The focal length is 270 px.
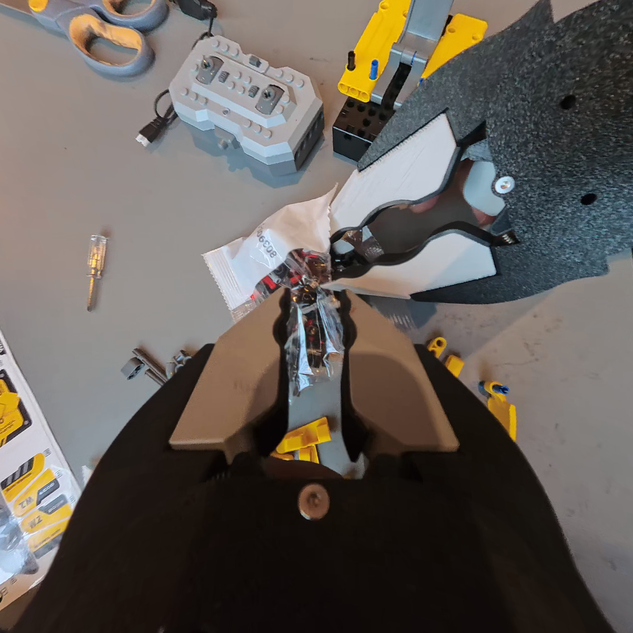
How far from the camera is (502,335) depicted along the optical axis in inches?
7.09

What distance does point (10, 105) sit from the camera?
0.235m

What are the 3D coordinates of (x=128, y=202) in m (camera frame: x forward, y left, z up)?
(0.215, 0.152, 0.092)

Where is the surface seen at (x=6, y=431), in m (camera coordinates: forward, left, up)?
(0.203, 0.237, -0.088)

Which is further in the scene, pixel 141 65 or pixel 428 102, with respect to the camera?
pixel 141 65

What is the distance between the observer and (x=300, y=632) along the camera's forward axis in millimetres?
37

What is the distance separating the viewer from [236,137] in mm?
182

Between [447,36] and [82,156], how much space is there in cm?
28.9

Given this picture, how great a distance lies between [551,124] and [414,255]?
0.062 m

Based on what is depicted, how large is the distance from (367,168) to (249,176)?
12.0 centimetres

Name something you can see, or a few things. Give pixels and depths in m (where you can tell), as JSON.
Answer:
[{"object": "small clear-handled screwdriver", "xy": [94, 263]}, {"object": "printed sheet", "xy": [24, 479], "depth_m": 0.197}, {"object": "grey table", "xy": [103, 192], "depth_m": 0.218}, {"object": "grey studded control box", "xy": [246, 99], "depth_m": 0.174}]

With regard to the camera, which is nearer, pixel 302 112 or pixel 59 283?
pixel 302 112

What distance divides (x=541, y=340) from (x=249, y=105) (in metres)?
0.248

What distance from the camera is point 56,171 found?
22.4 cm

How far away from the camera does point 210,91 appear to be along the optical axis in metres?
0.177

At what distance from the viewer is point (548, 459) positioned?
0.169 metres

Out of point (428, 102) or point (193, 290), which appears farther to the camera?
point (193, 290)

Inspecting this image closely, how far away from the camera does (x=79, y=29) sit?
0.222 m
